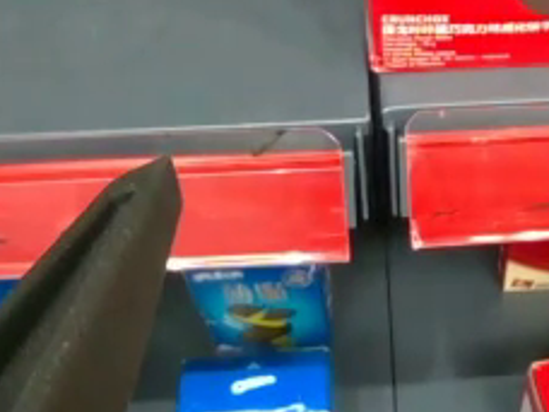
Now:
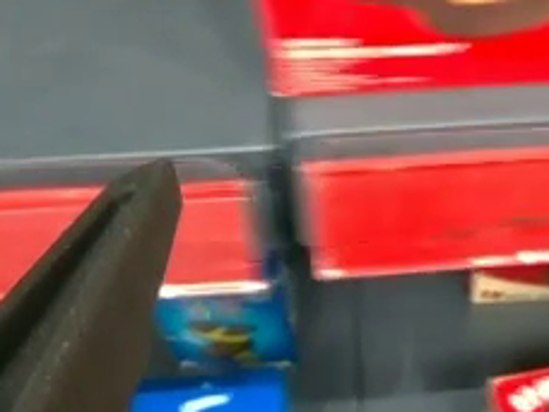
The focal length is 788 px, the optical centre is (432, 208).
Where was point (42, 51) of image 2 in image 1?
[139, 27]
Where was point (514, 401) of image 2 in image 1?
out of view
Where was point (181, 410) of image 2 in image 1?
[231, 390]
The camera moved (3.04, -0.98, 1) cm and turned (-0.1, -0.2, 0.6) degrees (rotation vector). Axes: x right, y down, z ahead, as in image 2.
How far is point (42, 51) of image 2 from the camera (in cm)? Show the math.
In image 1: (139, 27)
Lens distortion: small
Without the rotation = (139, 27) rotated by (0.1, 0.2, -0.6) degrees = (140, 29)
Disparity in x = 140 - 42 = 98 px
Pixels from centre = 140 - 432 = -292 px
Depth = (focal length × move right - pixels from centre × move ahead) / disparity = (788 × 3.04 - (-292) × 1) / 98 = (2395.52 - (-292)) / 98 = 2687.52 / 98 = 27.4 cm
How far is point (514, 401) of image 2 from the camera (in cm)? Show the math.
In image 1: out of view, so can't triangulate
Depth ≈ 50.6 cm
